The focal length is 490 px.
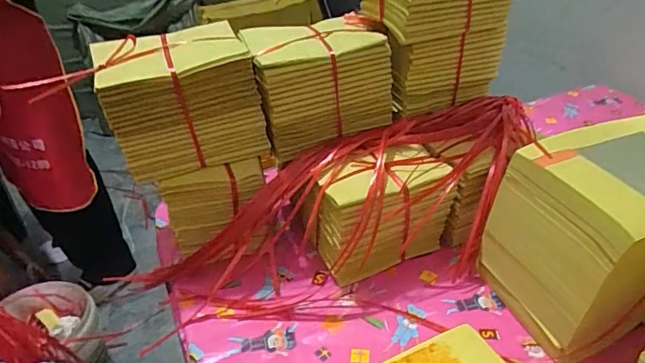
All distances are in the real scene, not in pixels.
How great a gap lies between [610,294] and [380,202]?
25.1 cm

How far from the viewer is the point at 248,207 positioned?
0.599 meters

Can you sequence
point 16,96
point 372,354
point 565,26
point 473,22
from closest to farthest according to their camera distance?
point 372,354 < point 473,22 < point 565,26 < point 16,96

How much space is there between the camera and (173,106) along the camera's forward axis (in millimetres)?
559

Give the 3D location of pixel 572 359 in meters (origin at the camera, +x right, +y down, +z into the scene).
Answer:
(0.266, 0.189, 0.495)

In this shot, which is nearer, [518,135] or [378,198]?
[378,198]

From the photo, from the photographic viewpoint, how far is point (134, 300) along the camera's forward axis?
1570mm

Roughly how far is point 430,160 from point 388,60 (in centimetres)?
13.6

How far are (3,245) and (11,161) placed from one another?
28.7 cm

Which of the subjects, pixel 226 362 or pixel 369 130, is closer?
pixel 226 362

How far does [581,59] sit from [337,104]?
90.4 centimetres

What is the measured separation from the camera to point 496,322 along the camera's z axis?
0.558m

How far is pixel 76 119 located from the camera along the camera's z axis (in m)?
1.412

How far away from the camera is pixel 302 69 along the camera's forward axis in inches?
22.05

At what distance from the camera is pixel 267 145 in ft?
2.054

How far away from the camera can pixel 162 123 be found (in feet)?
1.853

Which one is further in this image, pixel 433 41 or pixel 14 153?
pixel 14 153

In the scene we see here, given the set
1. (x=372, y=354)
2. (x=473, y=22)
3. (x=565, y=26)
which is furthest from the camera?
(x=565, y=26)

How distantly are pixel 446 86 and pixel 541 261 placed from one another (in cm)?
26.8

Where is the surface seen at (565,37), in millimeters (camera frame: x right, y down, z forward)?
(599, -356, 1158)

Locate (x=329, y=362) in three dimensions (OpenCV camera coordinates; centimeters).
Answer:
(0.9, 19.7, 53.0)

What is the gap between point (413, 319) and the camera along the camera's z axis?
1.866ft

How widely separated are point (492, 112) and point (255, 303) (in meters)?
0.402
